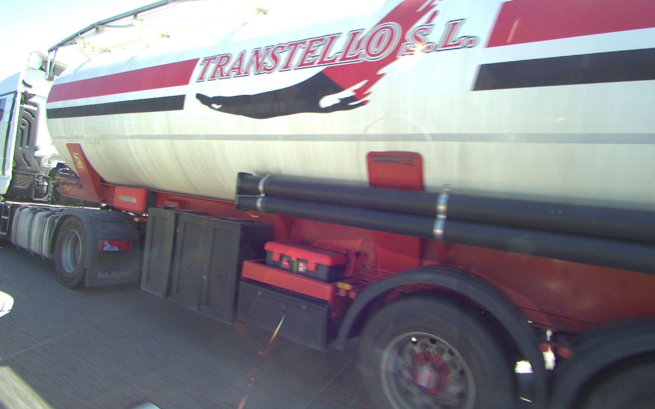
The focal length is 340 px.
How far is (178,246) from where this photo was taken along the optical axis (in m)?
4.78

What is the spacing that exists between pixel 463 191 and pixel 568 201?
1.99 ft

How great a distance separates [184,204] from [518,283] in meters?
3.49

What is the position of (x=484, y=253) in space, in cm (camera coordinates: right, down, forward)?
(109, 27, 236)

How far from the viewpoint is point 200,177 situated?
3.89 m

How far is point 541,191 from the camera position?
2.10 m

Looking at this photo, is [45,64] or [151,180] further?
[45,64]

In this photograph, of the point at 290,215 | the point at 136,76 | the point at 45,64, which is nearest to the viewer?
the point at 290,215

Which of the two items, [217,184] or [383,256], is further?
[217,184]

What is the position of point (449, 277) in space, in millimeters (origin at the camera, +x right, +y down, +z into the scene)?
(939, 475, 2616)

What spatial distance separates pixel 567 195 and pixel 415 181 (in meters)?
0.93

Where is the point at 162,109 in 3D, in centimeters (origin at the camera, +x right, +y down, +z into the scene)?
(-189, -114, 383)

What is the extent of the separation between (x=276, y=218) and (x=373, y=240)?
1.13 m

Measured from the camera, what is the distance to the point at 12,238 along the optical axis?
5.84m

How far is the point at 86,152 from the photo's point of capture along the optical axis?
4.97 meters

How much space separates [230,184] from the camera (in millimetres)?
3660

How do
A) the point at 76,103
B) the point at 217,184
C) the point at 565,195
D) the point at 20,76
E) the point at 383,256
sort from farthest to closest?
the point at 20,76 > the point at 76,103 > the point at 217,184 > the point at 383,256 > the point at 565,195

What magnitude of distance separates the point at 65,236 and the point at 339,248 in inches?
176

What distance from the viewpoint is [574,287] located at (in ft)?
7.28

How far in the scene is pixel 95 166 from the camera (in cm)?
503

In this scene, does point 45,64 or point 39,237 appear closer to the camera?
point 39,237

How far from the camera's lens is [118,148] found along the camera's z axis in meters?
4.50

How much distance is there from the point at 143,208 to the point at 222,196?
1661mm
